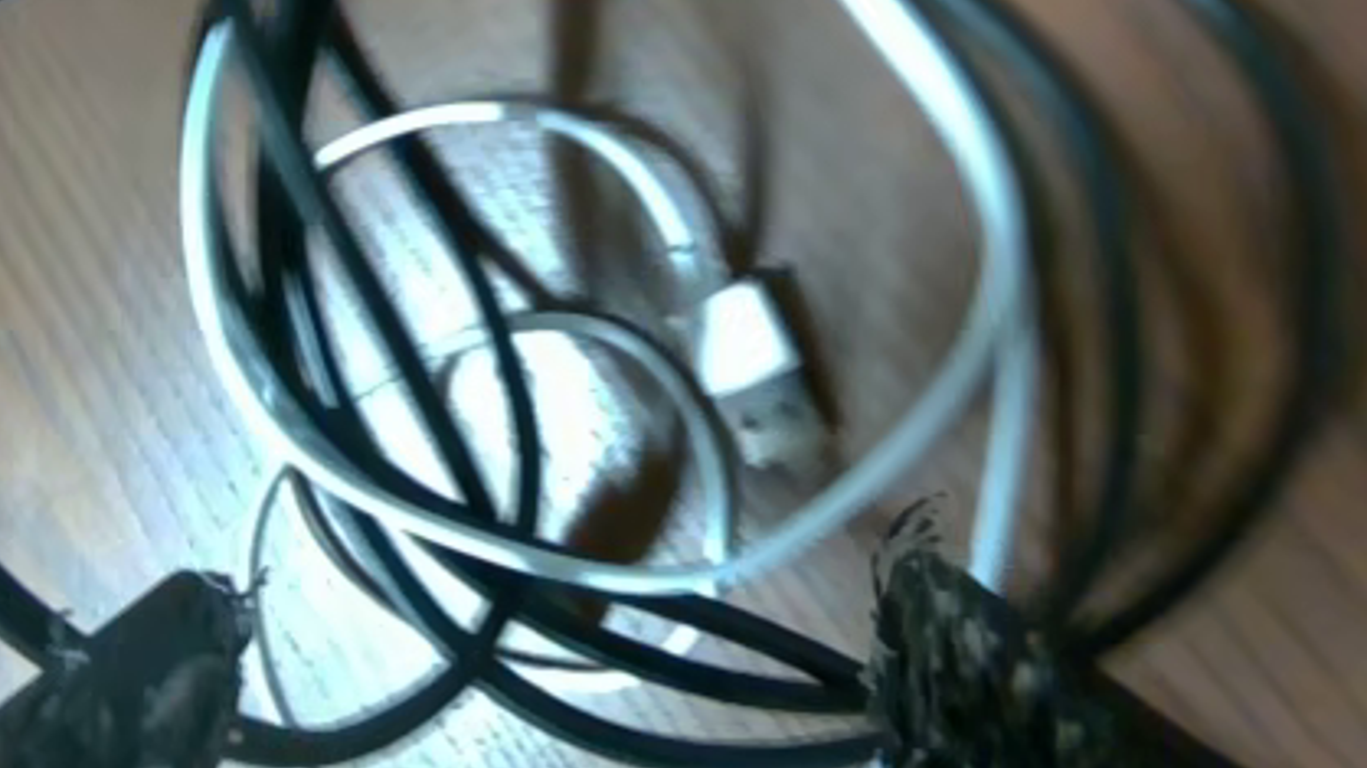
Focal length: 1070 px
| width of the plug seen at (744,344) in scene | 15 mm |
